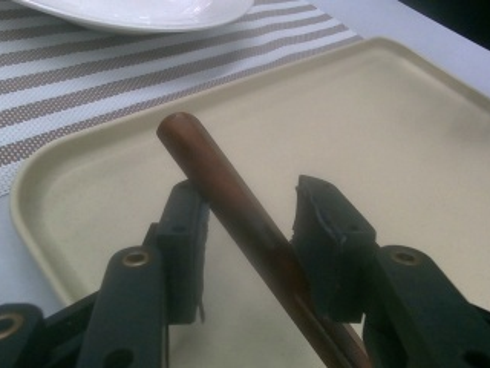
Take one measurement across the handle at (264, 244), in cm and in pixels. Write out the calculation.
Real size ≈ 1.2 cm
Edge pixels: (246, 258), (281, 233)
Apparent size = √((281 − 246)² + (258 − 233)²) = 43 px
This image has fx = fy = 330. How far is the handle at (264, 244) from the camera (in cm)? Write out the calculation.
Distance from the camera = focal length × real size / apparent size = 330 × 1.2 / 43 = 9.2 cm
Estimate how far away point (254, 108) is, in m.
0.22
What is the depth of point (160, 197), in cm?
15.3
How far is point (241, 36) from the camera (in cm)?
28.1
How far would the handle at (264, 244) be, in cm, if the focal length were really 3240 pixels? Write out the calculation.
Distance from the camera = focal length × real size / apparent size = 3240 × 1.2 / 43 = 90.4 cm
